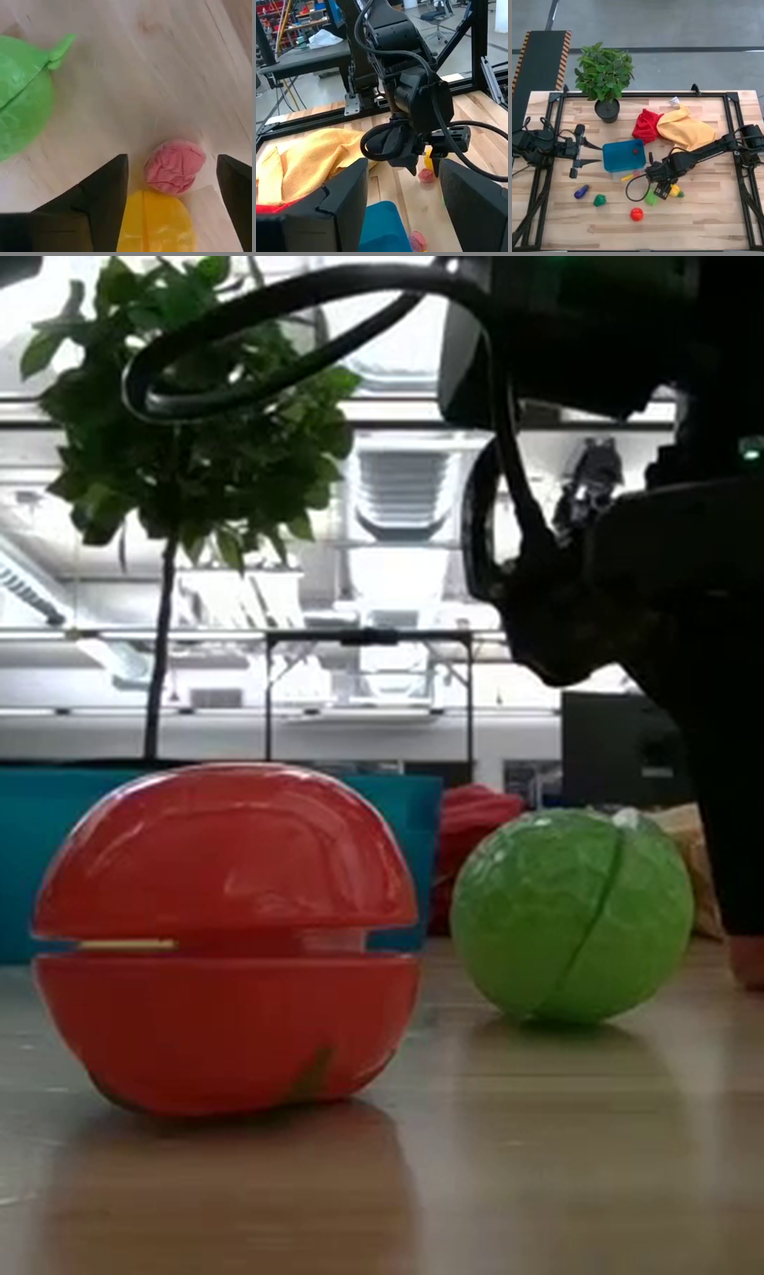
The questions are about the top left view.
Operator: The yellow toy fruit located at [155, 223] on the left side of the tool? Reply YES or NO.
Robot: YES.
